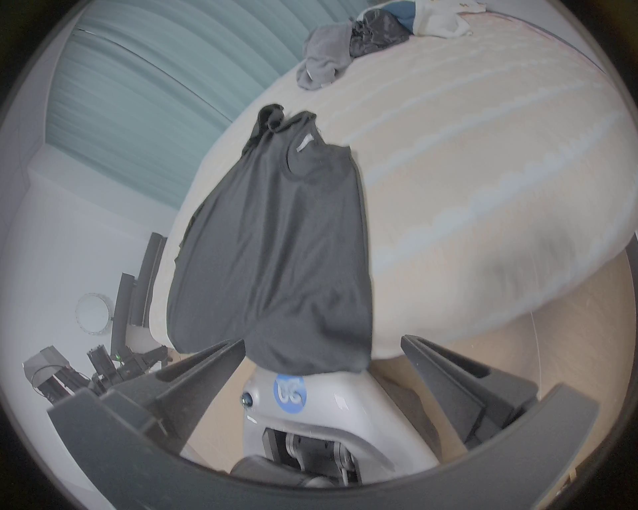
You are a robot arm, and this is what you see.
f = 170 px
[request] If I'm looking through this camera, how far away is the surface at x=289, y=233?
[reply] 17.9 centimeters
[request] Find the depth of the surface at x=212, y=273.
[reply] 26.6 centimeters
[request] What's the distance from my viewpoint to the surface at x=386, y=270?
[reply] 11.5 centimeters
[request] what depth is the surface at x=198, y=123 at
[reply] 113.3 centimeters
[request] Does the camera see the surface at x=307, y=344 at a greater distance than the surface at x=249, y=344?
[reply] no
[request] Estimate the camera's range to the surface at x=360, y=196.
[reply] 14.3 centimeters
